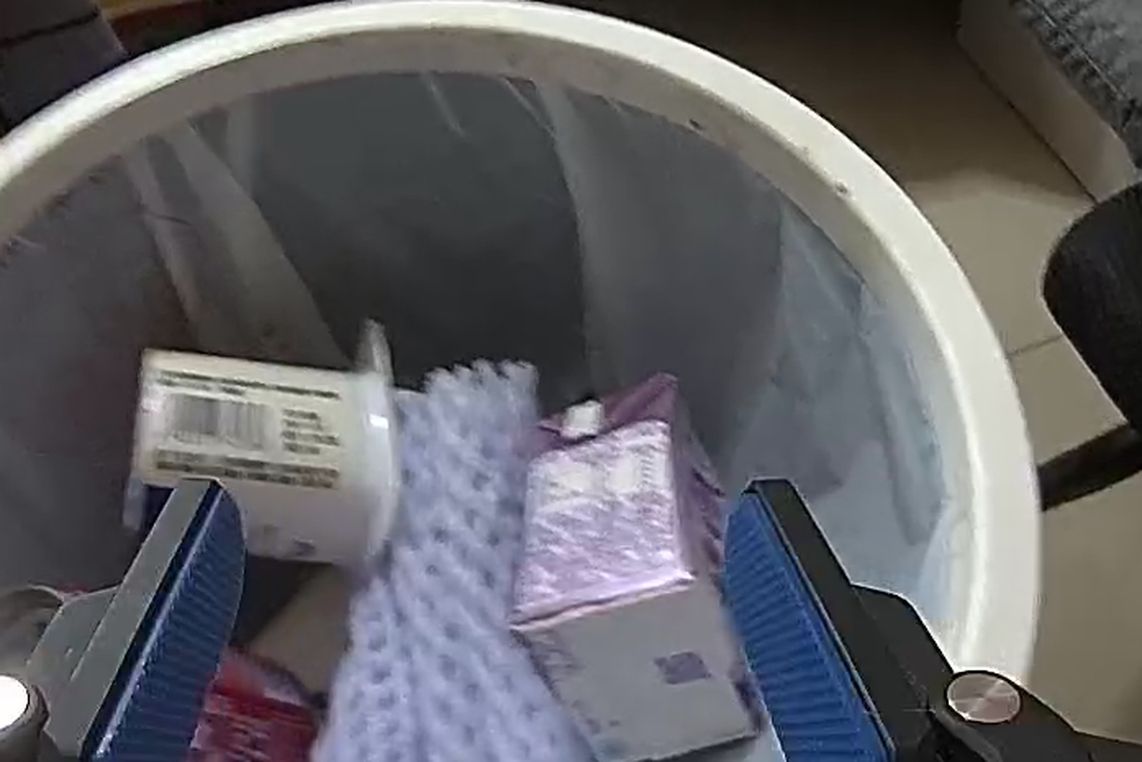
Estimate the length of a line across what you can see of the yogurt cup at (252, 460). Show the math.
Physical size: about 6.2 cm
Edge pixels: (133, 460), (395, 460)
Size in pixels = 395 - 133 = 262 px
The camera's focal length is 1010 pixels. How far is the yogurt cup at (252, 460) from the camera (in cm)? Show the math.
Depth = focal length * physical size / size in pixels = 1010 * 6.2 / 262 = 23.9 cm
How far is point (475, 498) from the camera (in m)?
0.220
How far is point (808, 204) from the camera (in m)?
0.204
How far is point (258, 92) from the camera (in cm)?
24.4
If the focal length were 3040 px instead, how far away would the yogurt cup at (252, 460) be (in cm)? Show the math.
Depth = focal length * physical size / size in pixels = 3040 * 6.2 / 262 = 71.9 cm
